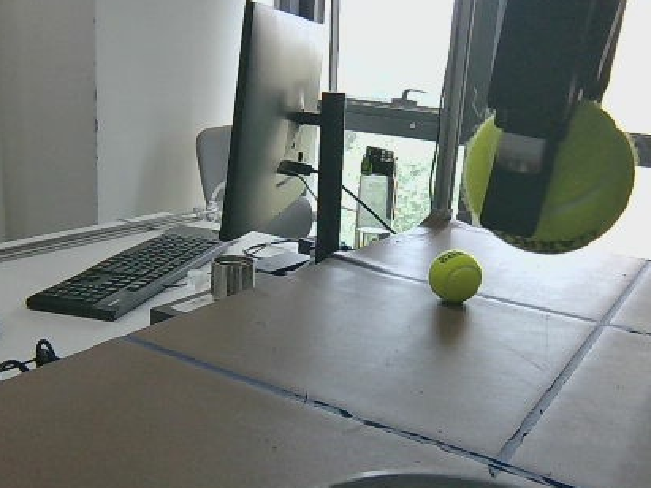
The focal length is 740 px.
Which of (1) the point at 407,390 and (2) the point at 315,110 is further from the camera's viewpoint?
(2) the point at 315,110

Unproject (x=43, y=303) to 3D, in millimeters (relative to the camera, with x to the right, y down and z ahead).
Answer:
(-411, 88, 1105)

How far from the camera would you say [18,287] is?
46.88 inches

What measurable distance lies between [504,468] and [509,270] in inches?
23.35

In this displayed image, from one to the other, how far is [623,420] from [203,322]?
17.43 inches

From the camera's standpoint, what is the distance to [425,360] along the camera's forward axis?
0.75m

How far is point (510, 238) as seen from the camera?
0.34 m

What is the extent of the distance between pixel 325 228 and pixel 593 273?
1.449 feet

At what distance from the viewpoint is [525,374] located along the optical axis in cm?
72.8

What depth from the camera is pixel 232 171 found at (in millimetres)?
1004

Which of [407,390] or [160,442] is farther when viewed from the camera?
[407,390]

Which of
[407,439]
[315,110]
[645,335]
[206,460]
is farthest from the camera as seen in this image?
[315,110]

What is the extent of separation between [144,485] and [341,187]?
31.40 inches

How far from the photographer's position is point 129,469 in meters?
0.52

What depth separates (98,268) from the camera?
4.129 ft

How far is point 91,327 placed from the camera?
1.04m

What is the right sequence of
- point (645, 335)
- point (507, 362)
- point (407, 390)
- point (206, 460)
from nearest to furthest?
1. point (206, 460)
2. point (407, 390)
3. point (507, 362)
4. point (645, 335)

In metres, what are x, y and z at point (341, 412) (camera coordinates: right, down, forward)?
(0.014, 0.144, 0.625)

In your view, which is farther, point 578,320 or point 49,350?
point 578,320

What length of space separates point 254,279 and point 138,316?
22.1 cm

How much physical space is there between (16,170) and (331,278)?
1.82 meters

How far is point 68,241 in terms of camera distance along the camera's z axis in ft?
4.78

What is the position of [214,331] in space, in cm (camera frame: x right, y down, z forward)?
(-11.7, 9.3, 78.6)
